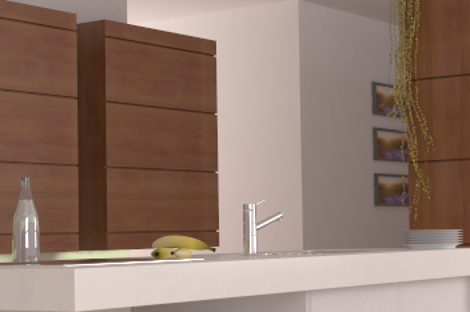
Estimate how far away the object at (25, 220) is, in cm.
316.8
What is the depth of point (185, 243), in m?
3.64
